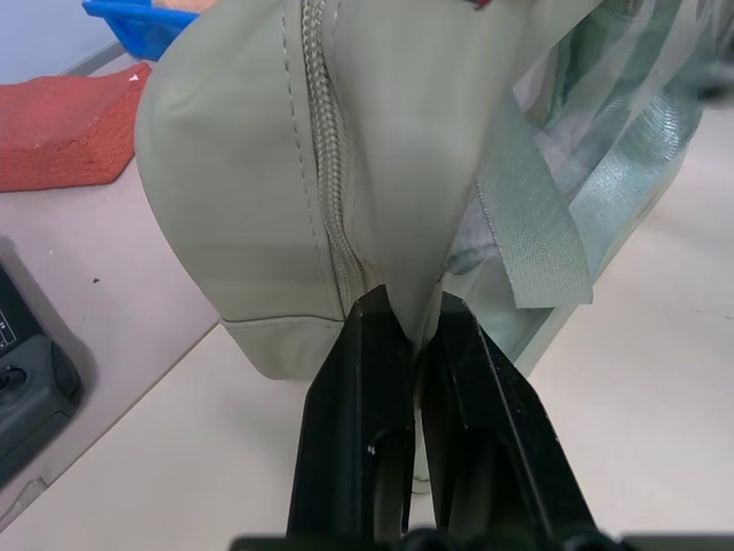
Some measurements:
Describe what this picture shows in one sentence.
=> A black two-fingered gripper is pinching a pale green zippered bag over a light-coloured table, with a red block, a blue plastic item and a dark grey device around it.
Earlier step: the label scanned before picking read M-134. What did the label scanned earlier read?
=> It read M-134.
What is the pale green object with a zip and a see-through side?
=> It is a bag or pouch.
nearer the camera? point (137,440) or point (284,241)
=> point (284,241)
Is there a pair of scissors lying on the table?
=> No, there are no scissors in view.
